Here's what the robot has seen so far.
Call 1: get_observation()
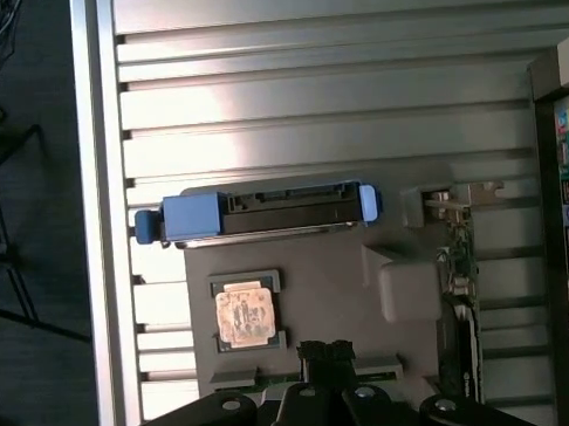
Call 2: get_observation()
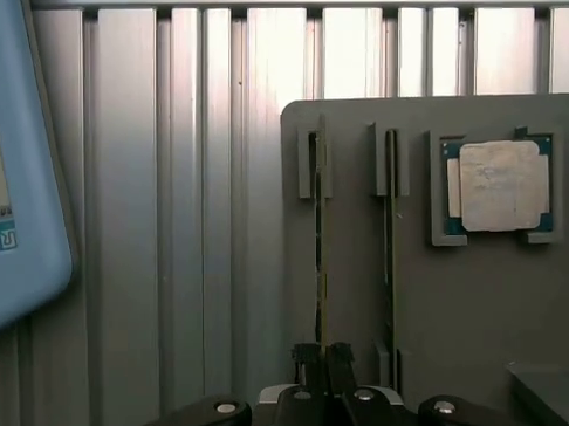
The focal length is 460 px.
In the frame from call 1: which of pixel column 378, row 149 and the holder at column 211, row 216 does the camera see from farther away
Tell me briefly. Pixel column 378, row 149, by depth.
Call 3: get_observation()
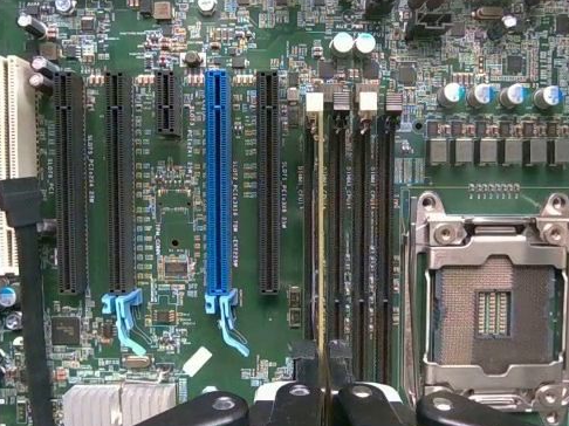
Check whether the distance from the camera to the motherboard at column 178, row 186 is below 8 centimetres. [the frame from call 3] no
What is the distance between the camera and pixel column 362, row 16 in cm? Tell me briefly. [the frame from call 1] Estimated at 36.9 centimetres.
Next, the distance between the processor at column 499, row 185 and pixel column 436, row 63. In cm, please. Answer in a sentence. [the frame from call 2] It comes to 7.2 centimetres.
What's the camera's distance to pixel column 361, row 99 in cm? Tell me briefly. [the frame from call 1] Looks like 36.9 centimetres.
